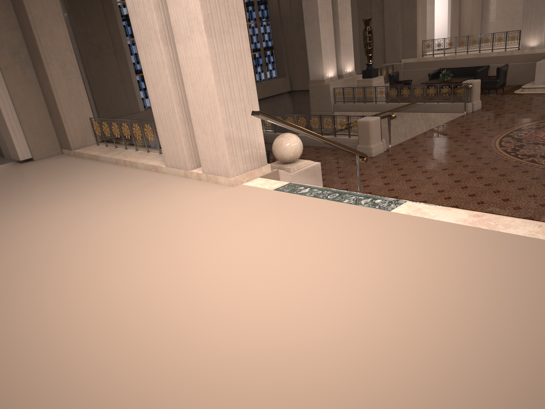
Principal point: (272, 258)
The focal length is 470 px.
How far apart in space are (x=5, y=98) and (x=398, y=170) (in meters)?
8.45

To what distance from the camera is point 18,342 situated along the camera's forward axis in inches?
142

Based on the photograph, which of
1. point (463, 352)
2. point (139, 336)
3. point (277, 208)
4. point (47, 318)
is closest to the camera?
point (463, 352)

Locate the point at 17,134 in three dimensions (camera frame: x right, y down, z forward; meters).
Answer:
(-5.64, -2.74, 10.36)

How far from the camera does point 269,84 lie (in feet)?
75.8

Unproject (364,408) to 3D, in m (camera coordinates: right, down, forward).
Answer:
(0.49, 0.80, 2.49)

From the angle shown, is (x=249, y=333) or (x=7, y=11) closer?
(x=249, y=333)

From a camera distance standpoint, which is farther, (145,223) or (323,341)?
(145,223)

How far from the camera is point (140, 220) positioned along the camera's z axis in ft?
19.2

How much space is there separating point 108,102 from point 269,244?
52.7ft

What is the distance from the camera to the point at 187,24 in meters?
5.92

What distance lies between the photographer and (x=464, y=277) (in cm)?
353

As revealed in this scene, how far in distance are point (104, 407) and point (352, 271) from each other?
213cm

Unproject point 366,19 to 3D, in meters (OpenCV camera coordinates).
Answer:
(3.07, -7.80, 15.31)

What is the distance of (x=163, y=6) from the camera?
639 centimetres

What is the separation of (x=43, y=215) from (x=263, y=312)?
4.58 m

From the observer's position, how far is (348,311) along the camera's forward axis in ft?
11.0

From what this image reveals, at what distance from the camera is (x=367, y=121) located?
406 inches

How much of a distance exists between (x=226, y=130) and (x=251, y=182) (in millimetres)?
795

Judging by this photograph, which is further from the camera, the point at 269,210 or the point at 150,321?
the point at 269,210

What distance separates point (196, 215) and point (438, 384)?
12.5 feet

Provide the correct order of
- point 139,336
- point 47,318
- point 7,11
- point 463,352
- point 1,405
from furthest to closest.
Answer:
point 7,11 → point 47,318 → point 139,336 → point 1,405 → point 463,352

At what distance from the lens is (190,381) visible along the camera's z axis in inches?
114
